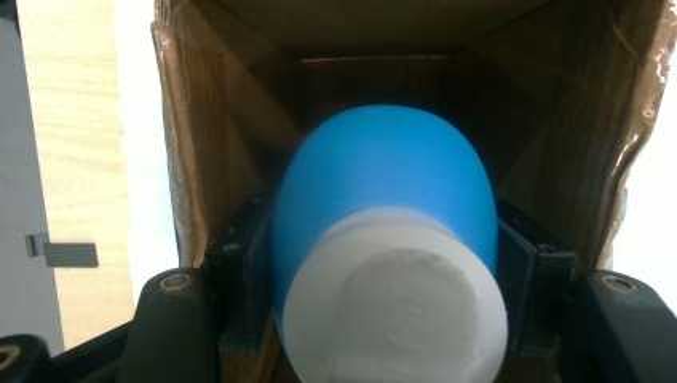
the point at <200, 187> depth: 2.6 in.
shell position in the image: Can't see any shell.
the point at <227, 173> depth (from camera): 3.1 in.
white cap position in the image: <395, 294>
